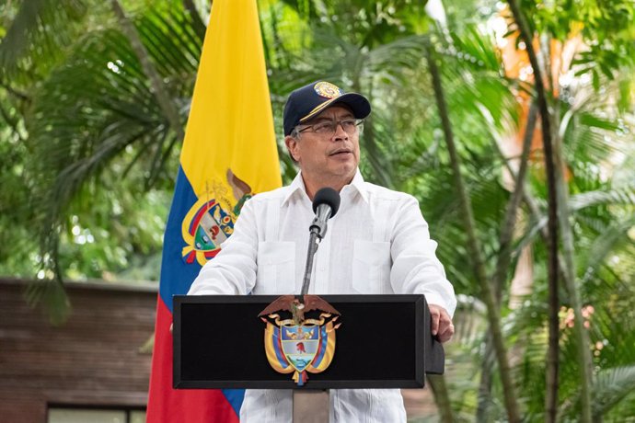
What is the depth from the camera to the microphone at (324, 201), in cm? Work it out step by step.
Opposite edges: (334, 189), (311, 232)
Real span across the view ≈ 13.0 cm
Span in pixels = √((334 - 311)² + (232 - 189)²) = 49 px
Focal length ≈ 2430 px
Distance = focal length · real span / span in pixels = 2430 · 13.0 / 49 = 644.7 cm
